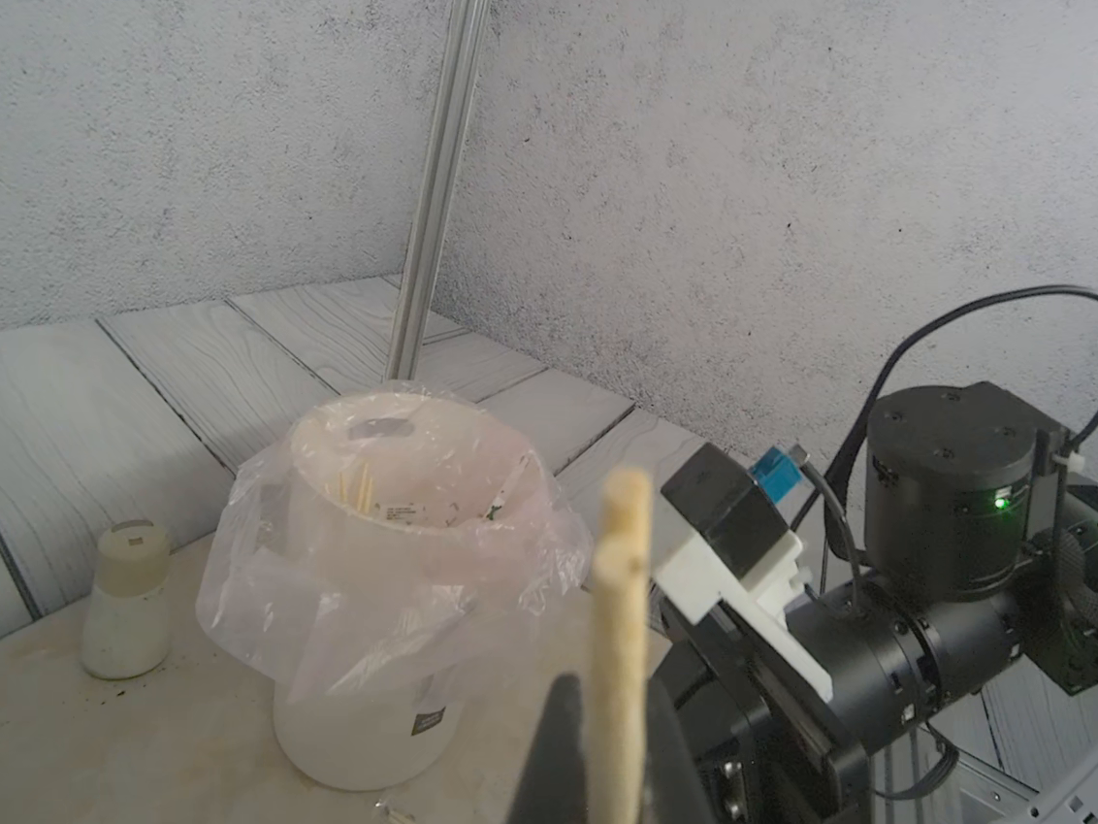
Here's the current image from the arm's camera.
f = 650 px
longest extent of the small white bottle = 12.0 centimetres.
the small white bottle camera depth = 51.2 centimetres.
